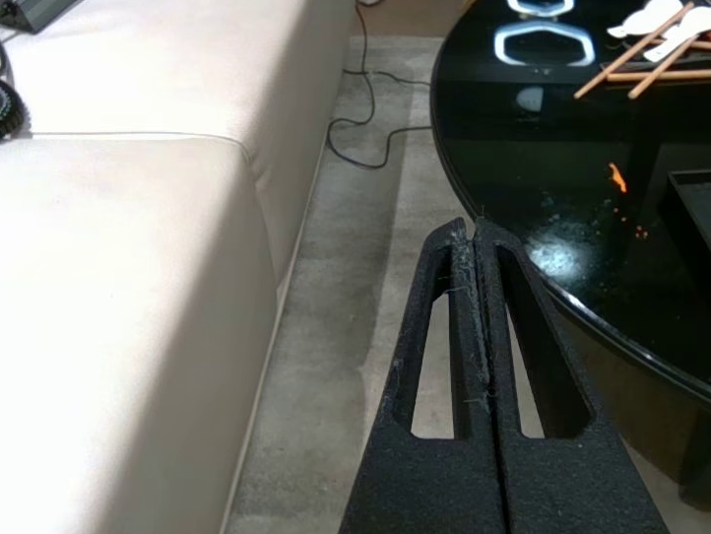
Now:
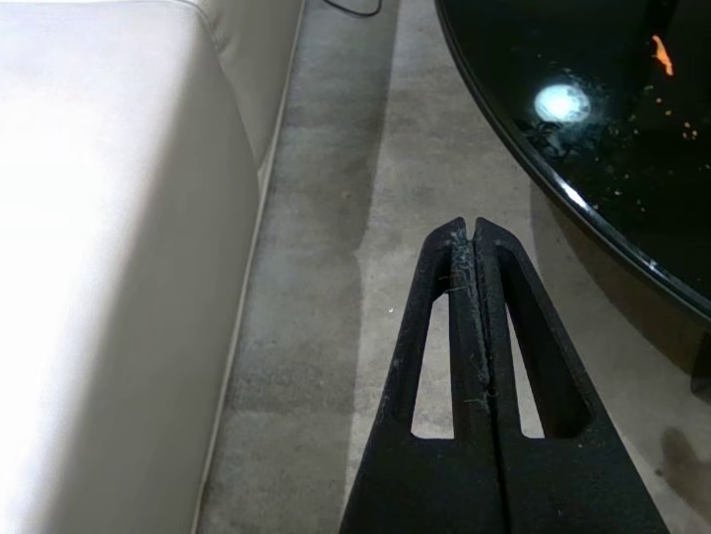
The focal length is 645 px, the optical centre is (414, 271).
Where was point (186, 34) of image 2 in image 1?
[231, 163]
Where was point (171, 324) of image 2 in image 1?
[200, 400]
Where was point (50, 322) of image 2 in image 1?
[107, 378]
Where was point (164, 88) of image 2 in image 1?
[212, 203]
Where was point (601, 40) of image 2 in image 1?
[568, 167]
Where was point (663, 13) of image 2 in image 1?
[617, 148]
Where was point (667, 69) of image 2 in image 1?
[621, 187]
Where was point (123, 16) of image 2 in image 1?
[181, 149]
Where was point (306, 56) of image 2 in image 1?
[321, 201]
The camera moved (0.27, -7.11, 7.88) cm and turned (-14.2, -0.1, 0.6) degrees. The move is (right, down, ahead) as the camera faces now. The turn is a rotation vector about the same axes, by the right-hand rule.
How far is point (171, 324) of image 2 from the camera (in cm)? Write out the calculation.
In image 1: (200, 400)
Lens distortion: small
Without the rotation = (200, 400) rotated by (14.2, 0.1, -0.6) degrees = (206, 241)
Shift in y = 241 − 324 = -83 px
Pixels from centre = 241 − 271 = -30 px
Depth = (focal length × move down − pixels from centre × move ahead) / shift = (645 × (-7.11) − (-30) × 7.88) / (-83) = (-4585.95 − (-236.4)) / (-83) = -4349.55 / (-83) = 52.4 cm
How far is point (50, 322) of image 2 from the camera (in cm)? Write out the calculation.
In image 1: (107, 378)
Lens distortion: small
Without the rotation = (107, 378) rotated by (14.2, 0.1, -0.6) degrees = (112, 220)
Shift in y = 220 − 322 = -102 px
Pixels from centre = 220 − 271 = -51 px
Depth = (focal length × move down − pixels from centre × move ahead) / shift = (645 × (-7.11) − (-51) × 7.88) / (-102) = (-4585.95 − (-401.88)) / (-102) = -4184.07 / (-102) = 41.0 cm
